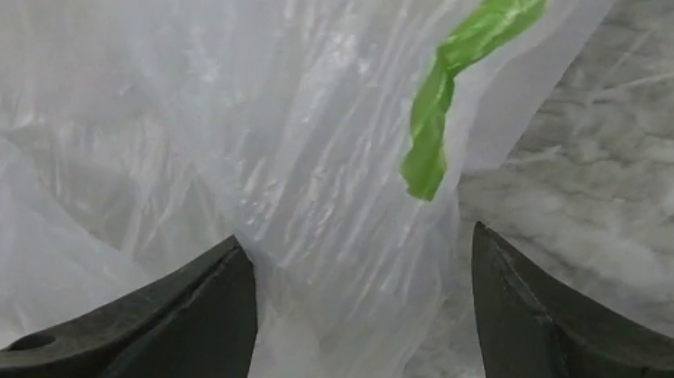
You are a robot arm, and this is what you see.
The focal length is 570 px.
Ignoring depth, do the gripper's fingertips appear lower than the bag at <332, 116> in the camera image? yes
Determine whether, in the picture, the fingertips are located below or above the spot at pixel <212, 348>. above
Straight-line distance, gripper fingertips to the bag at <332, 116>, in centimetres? approximately 4.8 centimetres
